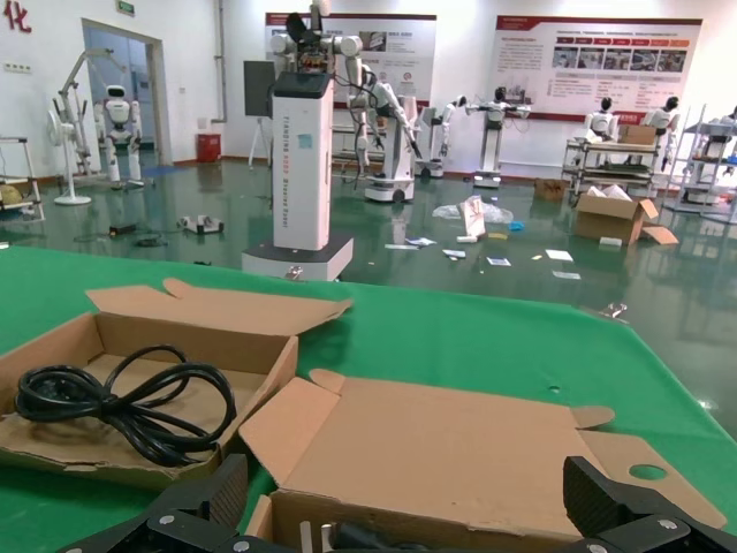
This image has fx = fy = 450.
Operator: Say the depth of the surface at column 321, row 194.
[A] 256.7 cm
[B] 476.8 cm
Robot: A
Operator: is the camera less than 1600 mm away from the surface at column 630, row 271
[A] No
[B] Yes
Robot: A
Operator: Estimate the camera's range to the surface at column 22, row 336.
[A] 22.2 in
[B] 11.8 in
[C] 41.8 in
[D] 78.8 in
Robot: A
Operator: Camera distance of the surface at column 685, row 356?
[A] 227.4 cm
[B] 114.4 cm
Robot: A
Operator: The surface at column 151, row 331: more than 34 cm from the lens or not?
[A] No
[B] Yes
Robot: B
